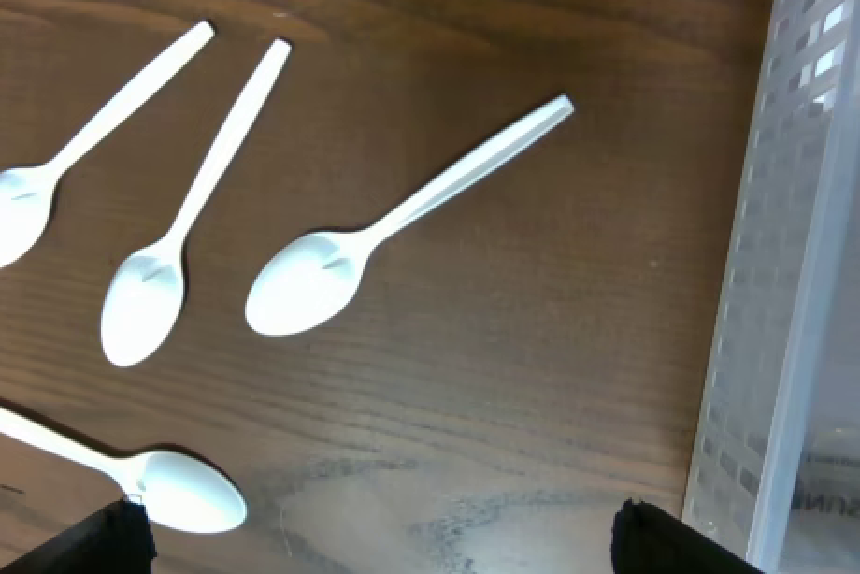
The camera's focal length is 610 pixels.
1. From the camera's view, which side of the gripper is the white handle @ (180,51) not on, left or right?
right
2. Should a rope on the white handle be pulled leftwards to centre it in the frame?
no
